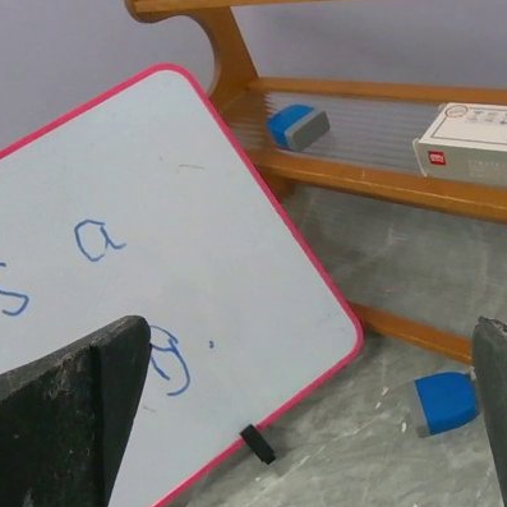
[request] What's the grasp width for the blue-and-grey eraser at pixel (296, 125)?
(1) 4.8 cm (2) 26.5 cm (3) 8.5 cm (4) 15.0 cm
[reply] (1)
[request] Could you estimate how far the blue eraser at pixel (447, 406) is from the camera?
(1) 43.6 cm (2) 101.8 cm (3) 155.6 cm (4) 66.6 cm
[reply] (1)
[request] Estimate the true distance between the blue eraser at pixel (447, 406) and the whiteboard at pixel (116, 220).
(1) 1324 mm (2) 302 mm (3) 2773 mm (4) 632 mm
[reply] (2)
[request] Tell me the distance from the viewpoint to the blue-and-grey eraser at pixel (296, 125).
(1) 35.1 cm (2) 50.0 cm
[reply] (2)
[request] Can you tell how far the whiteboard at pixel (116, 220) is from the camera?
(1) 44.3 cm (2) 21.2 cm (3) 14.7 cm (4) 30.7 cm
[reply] (1)
